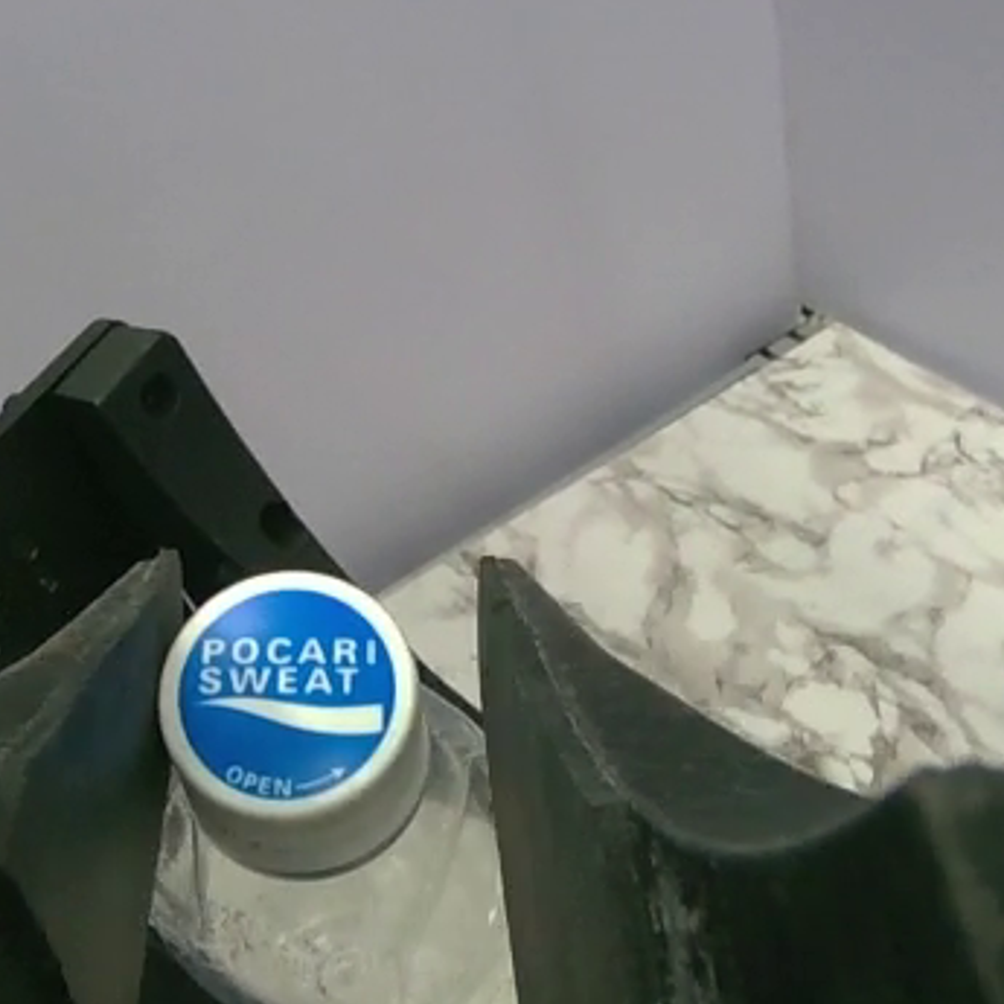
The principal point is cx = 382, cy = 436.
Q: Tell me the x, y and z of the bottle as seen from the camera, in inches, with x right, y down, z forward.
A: (-0.3, 2.2, 5.6)
